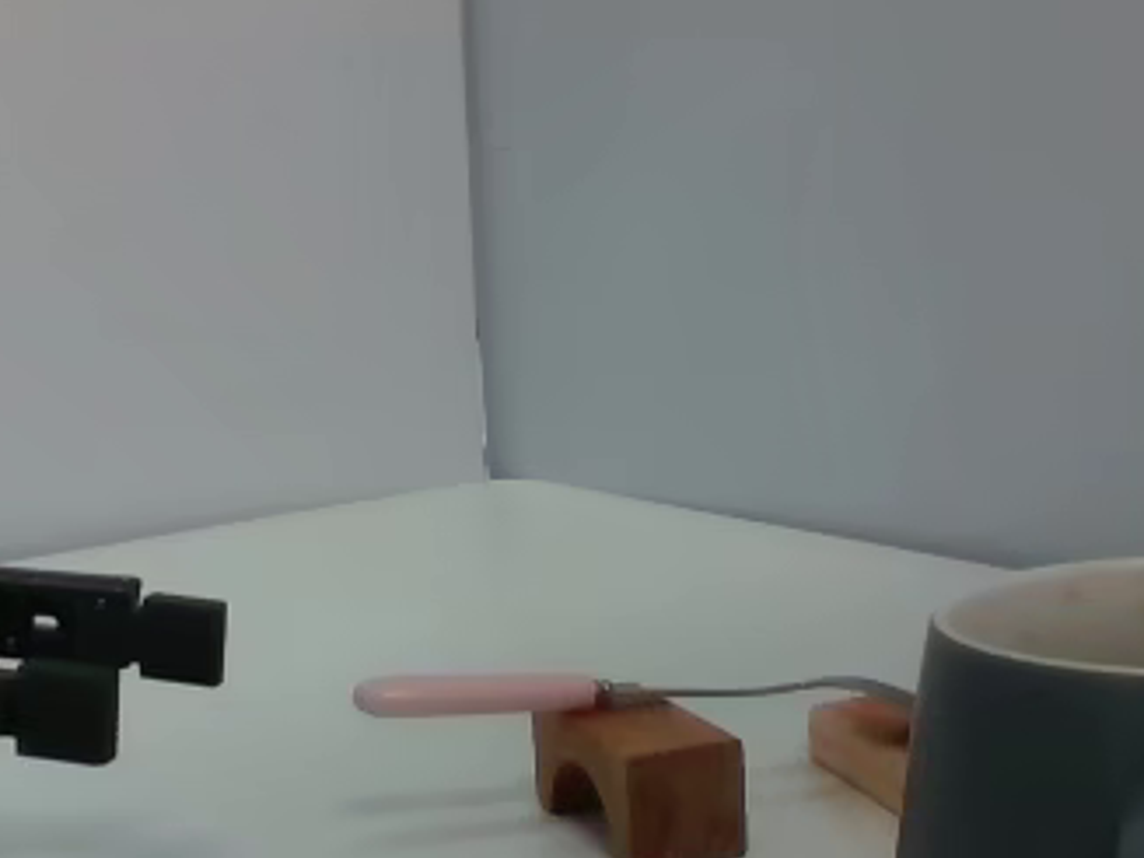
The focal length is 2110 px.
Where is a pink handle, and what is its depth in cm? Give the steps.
Position in the image: (484, 691)
Edge pixels: (355, 698), (599, 692)
Size in the image = √((599 - 355)² + (698 - 692)²) = 244 px
Actual size ≈ 6.0 cm
Distance from the camera = focal length · actual size / size in the image = 2110 · 6.0 / 244 = 51.9 cm
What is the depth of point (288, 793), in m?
0.572
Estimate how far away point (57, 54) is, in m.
0.889
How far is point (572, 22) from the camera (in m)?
0.907
